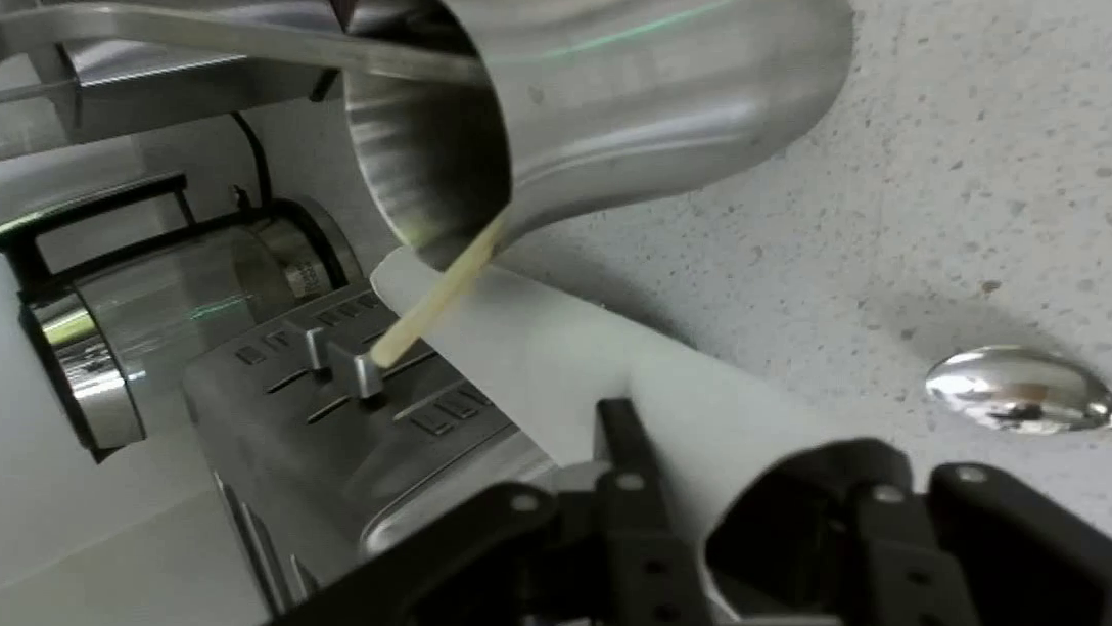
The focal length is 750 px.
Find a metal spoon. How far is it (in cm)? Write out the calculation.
Location: (1014, 388)
Edge pixels: (1032, 434), (1042, 350)
Size in pixels = √((1042 − 1032)² + (434 − 350)²) = 85 px
Actual size ≈ 2.8 cm
Distance = focal length × actual size ÷ size in pixels = 750 × 2.8 ÷ 85 = 24.7 cm
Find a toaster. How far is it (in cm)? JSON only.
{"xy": [320, 408], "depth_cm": 35.8}
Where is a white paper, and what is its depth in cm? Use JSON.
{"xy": [698, 408], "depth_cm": 14.8}
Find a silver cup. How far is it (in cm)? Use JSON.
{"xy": [656, 93], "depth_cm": 22.2}
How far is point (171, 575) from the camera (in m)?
0.73
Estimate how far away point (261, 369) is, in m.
0.41
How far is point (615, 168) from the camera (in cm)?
22.0
